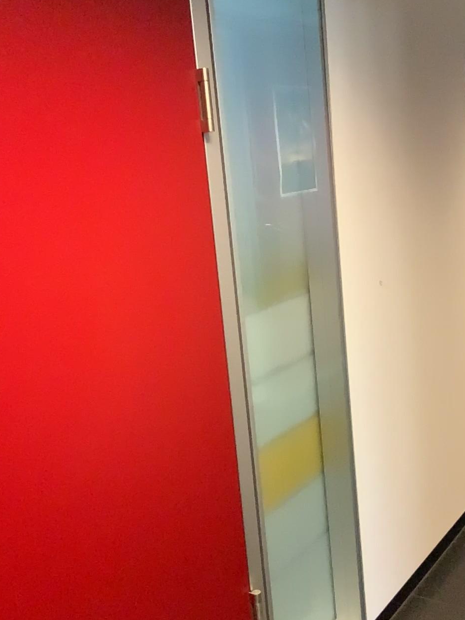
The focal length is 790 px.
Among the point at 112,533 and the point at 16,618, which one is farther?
the point at 112,533

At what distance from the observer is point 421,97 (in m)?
2.47

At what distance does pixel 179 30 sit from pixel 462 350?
1763mm

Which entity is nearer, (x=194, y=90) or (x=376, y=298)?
(x=194, y=90)

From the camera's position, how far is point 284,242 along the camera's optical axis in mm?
2100

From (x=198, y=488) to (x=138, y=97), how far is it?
30.7 inches

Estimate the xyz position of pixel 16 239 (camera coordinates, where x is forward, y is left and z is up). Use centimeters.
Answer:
(124, 33, 11)

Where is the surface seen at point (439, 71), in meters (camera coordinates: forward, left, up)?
(2.59, -0.69, 0.79)

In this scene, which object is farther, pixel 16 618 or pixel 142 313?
pixel 142 313

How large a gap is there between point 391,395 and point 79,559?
1.25m

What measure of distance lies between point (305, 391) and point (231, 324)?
1.68ft

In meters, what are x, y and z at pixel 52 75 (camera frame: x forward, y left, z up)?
(1.28, 0.29, 0.37)

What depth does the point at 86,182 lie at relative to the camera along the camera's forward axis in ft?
4.43

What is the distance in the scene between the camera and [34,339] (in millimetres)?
1275

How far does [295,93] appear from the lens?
2060mm

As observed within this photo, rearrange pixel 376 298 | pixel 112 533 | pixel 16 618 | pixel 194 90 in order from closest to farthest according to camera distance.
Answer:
pixel 16 618
pixel 112 533
pixel 194 90
pixel 376 298

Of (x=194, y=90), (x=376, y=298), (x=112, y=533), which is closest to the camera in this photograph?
(x=112, y=533)

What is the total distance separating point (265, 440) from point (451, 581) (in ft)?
3.39

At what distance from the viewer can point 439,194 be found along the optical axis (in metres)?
2.62

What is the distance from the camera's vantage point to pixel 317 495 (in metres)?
2.19

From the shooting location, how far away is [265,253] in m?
2.04

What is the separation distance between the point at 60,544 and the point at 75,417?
0.69 ft

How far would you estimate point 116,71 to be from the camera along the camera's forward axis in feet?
4.57
